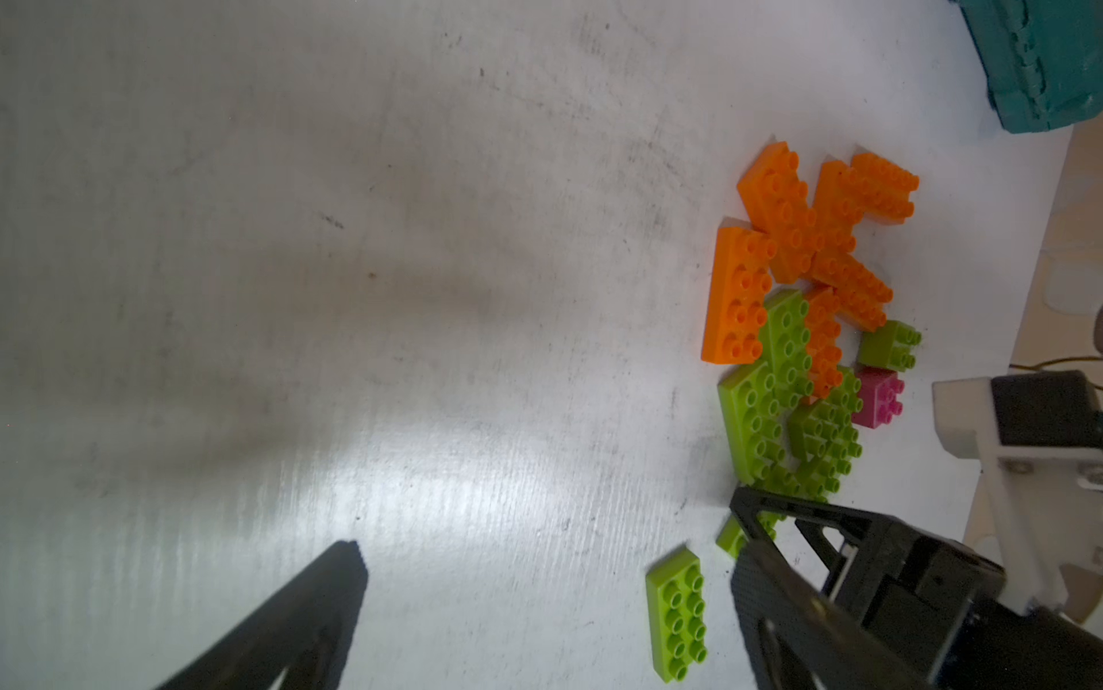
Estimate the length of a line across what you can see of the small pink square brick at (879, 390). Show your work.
True size ≈ 3.9 cm
Edges: (875, 428), (882, 369)
Size in the image = √((882 - 875)² + (428 - 369)²) = 59 px
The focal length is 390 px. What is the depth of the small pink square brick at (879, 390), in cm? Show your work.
Distance from the camera = focal length × true size / size in the image = 390 × 3.9 / 59 = 25.8 cm
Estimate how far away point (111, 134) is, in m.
0.090
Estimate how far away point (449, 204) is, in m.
0.129
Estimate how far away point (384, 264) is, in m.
0.122
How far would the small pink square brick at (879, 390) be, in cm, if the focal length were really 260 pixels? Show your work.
Distance from the camera = focal length × true size / size in the image = 260 × 3.9 / 59 = 17.2 cm
